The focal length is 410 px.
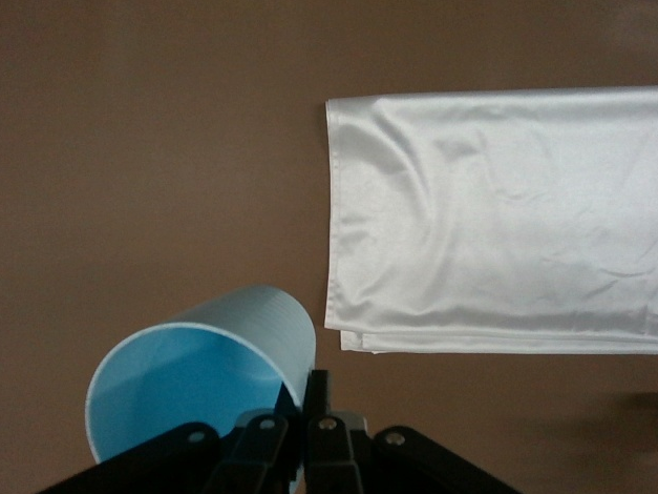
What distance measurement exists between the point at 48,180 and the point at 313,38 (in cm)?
43.2

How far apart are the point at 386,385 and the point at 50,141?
601 mm

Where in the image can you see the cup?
(193, 382)

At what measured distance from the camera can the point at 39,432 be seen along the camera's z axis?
0.642 meters

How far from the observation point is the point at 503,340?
561mm

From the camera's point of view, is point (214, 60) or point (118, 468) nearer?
point (118, 468)

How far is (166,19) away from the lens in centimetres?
55.7

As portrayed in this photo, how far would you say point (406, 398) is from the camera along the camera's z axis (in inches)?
23.19

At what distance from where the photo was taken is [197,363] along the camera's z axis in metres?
0.186

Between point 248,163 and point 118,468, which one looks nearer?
point 118,468

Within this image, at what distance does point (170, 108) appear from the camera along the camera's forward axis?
56.9cm

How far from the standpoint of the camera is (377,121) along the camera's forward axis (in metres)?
0.535

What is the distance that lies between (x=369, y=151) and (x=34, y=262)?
52.5 centimetres

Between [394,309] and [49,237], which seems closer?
[394,309]

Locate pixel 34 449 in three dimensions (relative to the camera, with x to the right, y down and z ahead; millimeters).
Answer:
(-470, 322, 646)

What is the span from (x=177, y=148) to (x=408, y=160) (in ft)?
1.057

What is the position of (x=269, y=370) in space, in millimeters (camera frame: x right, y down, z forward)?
(-31, 64, 209)

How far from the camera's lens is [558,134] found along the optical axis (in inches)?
20.83
